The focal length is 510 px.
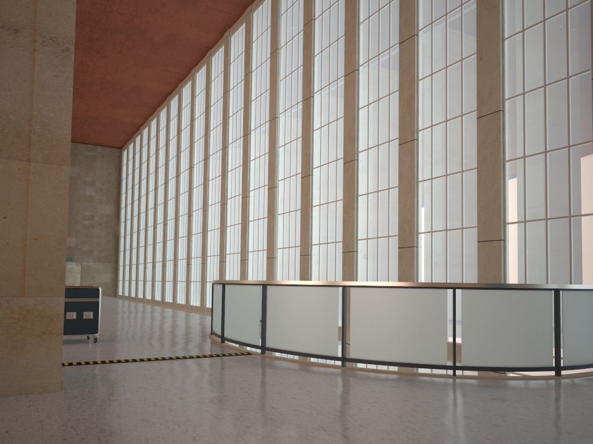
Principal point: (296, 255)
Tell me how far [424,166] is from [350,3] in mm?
8320

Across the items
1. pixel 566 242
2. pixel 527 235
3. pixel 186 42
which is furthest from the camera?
pixel 186 42

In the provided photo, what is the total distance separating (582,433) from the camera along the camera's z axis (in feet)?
19.7

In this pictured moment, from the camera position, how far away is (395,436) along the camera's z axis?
5789 mm

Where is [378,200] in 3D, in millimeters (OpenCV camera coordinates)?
(2937, -1962, 18367)

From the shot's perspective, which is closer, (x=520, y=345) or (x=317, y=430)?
(x=317, y=430)

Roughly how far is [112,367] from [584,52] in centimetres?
1260

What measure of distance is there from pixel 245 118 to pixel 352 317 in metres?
20.8

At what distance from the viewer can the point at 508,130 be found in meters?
13.7

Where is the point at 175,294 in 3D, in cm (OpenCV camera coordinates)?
(-932, 300, 3936)

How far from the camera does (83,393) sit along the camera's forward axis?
7725 mm

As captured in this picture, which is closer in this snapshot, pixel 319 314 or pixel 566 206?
pixel 319 314

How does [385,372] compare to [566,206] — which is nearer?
[385,372]

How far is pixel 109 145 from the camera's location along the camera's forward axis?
5962 centimetres

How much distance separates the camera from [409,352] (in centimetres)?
989

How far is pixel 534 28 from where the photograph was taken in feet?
43.1

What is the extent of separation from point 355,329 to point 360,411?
11.6ft

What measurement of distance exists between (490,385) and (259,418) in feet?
14.8

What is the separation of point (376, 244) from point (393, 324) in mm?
8638

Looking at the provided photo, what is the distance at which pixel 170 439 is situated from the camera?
558 centimetres

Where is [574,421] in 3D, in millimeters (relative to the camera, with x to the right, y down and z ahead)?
(3556, 2128, 6549)

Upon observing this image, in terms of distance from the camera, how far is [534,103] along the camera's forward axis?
13.1 meters

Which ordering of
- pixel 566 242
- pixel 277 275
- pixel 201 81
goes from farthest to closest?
1. pixel 201 81
2. pixel 277 275
3. pixel 566 242
